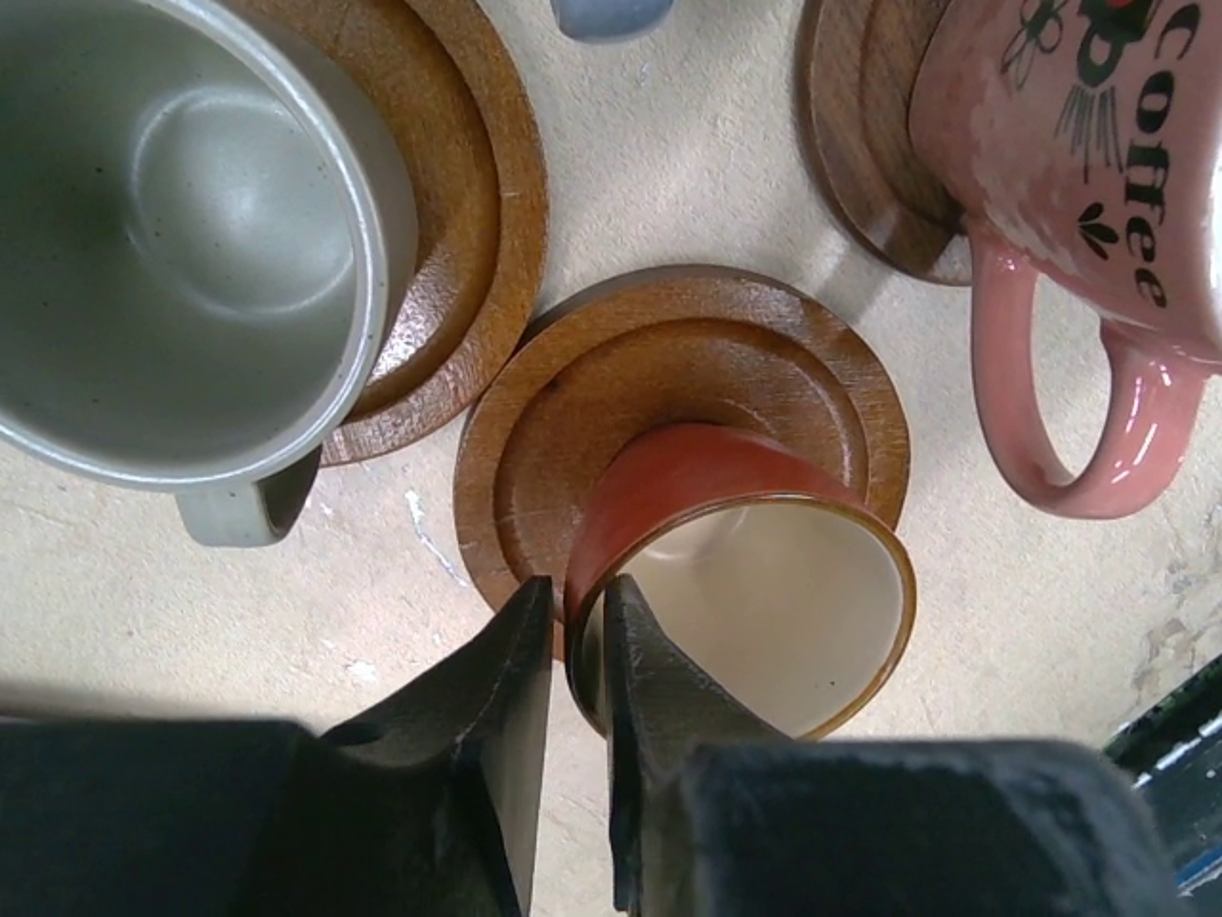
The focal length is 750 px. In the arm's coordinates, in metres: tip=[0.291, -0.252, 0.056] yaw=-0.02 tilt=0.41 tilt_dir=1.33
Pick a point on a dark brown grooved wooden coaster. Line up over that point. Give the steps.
Dark brown grooved wooden coaster: at (663, 344)
Where the gripper would land: (579, 589)
Gap right in the image ≈ 0.021 m
Gap up in the image ≈ 0.040 m
Image right, in the arm's axes = (cos(yaw), sin(yaw)) = (cos(-0.02), sin(-0.02)) = (1.000, -0.020)
Image up, in the arm's axes = (-sin(yaw), cos(yaw)) = (0.020, 1.000)
Move = gap right * image right + gap up * image up = 0.021 * (1.000, -0.020) + 0.040 * (0.020, 1.000) = (0.022, 0.040) m
New position = tip + move = (0.291, -0.252) + (0.022, 0.040) = (0.313, -0.212) m
Distance to move = sqrt(0.022^2 + 0.040^2) = 0.046 m
Already lined up (within 0.02 m)? 0.046 >= 0.02, so no
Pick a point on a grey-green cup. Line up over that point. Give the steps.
Grey-green cup: at (210, 209)
Where the gripper would land: (579, 589)
Gap right in the image ≈ -0.065 m
Gap up in the image ≈ 0.070 m
Image right, in the arm's axes = (cos(yaw), sin(yaw)) = (cos(-0.02), sin(-0.02)) = (1.000, -0.020)
Image up, in the arm's axes = (-sin(yaw), cos(yaw)) = (0.020, 1.000)
Move = gap right * image right + gap up * image up = -0.065 * (1.000, -0.020) + 0.070 * (0.020, 1.000) = (-0.064, 0.071) m
New position = tip + move = (0.291, -0.252) + (-0.064, 0.071) = (0.227, -0.181) m
Distance to move = sqrt((-0.064)^2 + 0.071^2) = 0.096 m
Already lined up (within 0.02 m)? 0.096 >= 0.02, so no
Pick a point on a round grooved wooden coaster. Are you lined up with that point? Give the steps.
Round grooved wooden coaster: at (430, 62)
Where the gripper would land: (579, 589)
Gap right in the image ≈ -0.023 m
Gap up in the image ≈ 0.095 m
Image right, in the arm's axes = (cos(yaw), sin(yaw)) = (cos(-0.02), sin(-0.02)) = (1.000, -0.020)
Image up, in the arm's axes = (-sin(yaw), cos(yaw)) = (0.020, 1.000)
Move = gap right * image right + gap up * image up = -0.023 * (1.000, -0.020) + 0.095 * (0.020, 1.000) = (-0.021, 0.095) m
New position = tip + move = (0.291, -0.252) + (-0.021, 0.095) = (0.270, -0.157) m
Distance to move = sqrt((-0.021)^2 + 0.095^2) = 0.097 m
Lined up (within 0.02 m)? 0.097 >= 0.02, so no
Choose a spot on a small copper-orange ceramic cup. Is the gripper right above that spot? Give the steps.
Small copper-orange ceramic cup: at (760, 564)
Where the gripper would land: (579, 589)
Gap right in the image ≈ 0.043 m
Gap up in the image ≈ -0.009 m, ignoring height (the point only appears above the landing spot because of the viewpoint)
Image right, in the arm's axes = (cos(yaw), sin(yaw)) = (cos(-0.02), sin(-0.02)) = (1.000, -0.020)
Image up, in the arm's axes = (-sin(yaw), cos(yaw)) = (0.020, 1.000)
Move = gap right * image right + gap up * image up = 0.043 * (1.000, -0.020) + (-0.009) * (0.020, 1.000) = (0.043, -0.010) m
New position = tip + move = (0.291, -0.252) + (0.043, -0.010) = (0.334, -0.262) m
Distance to move = sqrt(0.043^2 + (-0.010)^2) = 0.044 m
Lined up (within 0.02 m)? 0.044 >= 0.02, so no
